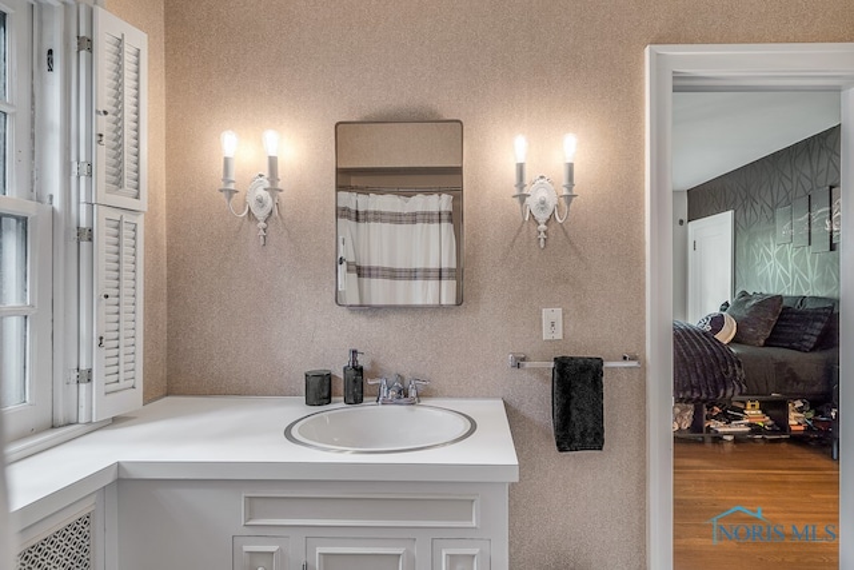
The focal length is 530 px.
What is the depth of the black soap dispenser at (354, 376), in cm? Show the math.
Edges: (352, 348), (354, 404)
Real span ~ 19.5 cm
Span in pixels = sqrt((354 - 352)**2 + (404 - 348)**2) = 56 px
Distance from the camera = focal length * real span / span in pixels = 530 * 19.5 / 56 = 184.6 cm
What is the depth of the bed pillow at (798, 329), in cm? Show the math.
Edges: (765, 345), (832, 310)
Real span ~ 30.3 cm
Span in pixels = sqrt((832 - 765)**2 + (345 - 310)**2) = 76 px
Distance from the camera = focal length * real span / span in pixels = 530 * 30.3 / 76 = 211.3 cm
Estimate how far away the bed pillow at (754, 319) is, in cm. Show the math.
Edges: (726, 310), (781, 310)
Real span ~ 22.3 cm
Span in pixels = 781 - 726 = 55 px
Distance from the camera = focal length * real span / span in pixels = 530 * 22.3 / 55 = 214.9 cm
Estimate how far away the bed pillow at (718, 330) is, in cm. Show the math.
Edges: (703, 317), (734, 337)
Real span ~ 15.0 cm
Span in pixels = sqrt((734 - 703)**2 + (337 - 317)**2) = 37 px
Distance from the camera = focal length * real span / span in pixels = 530 * 15.0 / 37 = 214.9 cm
